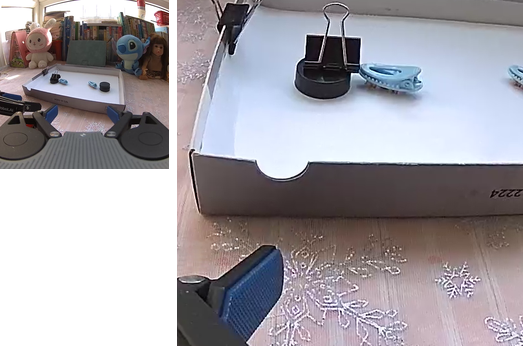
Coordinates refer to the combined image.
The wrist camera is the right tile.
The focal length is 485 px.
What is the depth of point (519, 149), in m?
0.270
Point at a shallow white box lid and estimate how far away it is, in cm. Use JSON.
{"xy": [454, 192], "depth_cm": 20.7}
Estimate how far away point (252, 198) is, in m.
0.190
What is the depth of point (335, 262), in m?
0.189
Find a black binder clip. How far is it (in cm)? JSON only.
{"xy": [333, 47], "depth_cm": 27.7}
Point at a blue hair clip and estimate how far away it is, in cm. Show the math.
Pixel: (393, 79)
Edges: (361, 76), (422, 80)
Size in pixels = √((422 − 361)² + (80 − 76)²) = 61 px
Actual size ≈ 3.7 cm
Distance = focal length × actual size / size in pixels = 485 × 3.7 / 61 = 29.4 cm
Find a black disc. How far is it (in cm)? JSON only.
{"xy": [322, 82], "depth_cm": 26.8}
